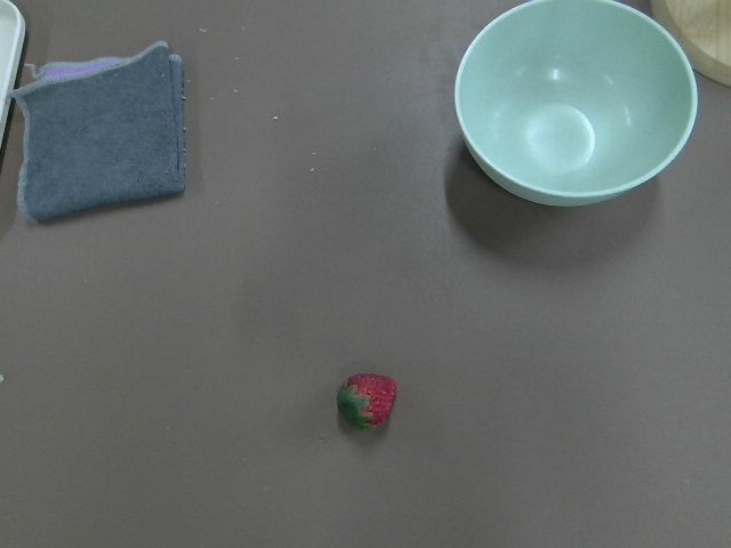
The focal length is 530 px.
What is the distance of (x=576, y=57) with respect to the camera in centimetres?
34.1

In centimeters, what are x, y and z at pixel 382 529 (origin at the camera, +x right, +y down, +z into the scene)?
(0.9, 14.8, 30.3)

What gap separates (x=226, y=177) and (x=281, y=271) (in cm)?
8.4

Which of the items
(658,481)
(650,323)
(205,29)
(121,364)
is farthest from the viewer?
(205,29)

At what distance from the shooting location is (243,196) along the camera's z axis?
0.374 meters

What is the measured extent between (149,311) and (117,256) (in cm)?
5.0

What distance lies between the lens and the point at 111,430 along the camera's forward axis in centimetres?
33.9

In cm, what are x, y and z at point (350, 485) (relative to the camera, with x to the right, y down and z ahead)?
(-1.0, 12.6, 31.2)

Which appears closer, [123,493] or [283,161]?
[123,493]

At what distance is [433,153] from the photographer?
0.365 meters

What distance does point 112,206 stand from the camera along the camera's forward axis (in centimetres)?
38.6

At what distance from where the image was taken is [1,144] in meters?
0.413

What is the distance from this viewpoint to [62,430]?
34.3cm

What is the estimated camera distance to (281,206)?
36.8 cm

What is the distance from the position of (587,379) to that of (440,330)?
0.296 ft

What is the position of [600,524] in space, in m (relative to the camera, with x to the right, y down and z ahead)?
(0.128, 0.139, 0.289)

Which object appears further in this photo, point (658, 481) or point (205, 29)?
point (205, 29)

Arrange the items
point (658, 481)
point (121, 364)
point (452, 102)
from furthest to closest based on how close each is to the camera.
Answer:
point (452, 102)
point (121, 364)
point (658, 481)

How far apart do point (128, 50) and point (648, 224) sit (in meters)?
0.408

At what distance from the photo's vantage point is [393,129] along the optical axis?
37.4 centimetres

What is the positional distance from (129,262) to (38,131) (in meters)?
0.135

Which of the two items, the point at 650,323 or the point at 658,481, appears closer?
the point at 658,481

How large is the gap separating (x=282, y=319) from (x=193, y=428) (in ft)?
0.288
